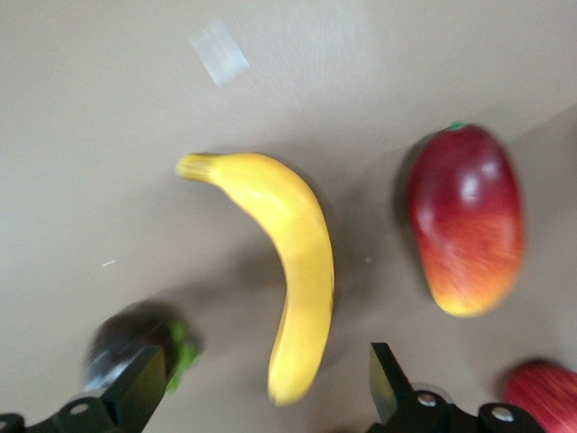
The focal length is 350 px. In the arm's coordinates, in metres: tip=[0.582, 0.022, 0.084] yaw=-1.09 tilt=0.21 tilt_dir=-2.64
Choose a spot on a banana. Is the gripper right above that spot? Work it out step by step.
Banana: at (297, 262)
Where the gripper would land: (276, 268)
Offset right in the picture: about 0.015 m
Offset up in the picture: about 0.019 m
Picture right, in the arm's axes = (cos(yaw), sin(yaw)) = (cos(-1.09), sin(-1.09)) = (0.462, -0.887)
Picture up, in the arm's axes = (-sin(yaw), cos(yaw)) = (0.887, 0.462)
Move = offset right * picture right + offset up * picture up = 0.015 * (0.462, -0.887) + 0.019 * (0.887, 0.462) = (0.024, -0.005) m
Target = tip + move = (0.582, 0.022) + (0.024, -0.005) = (0.606, 0.017) m
Distance to move = sqrt(0.024^2 + (-0.005)^2) = 0.025 m
Lined up (within 0.02 m)? 0.025 >= 0.02, so no
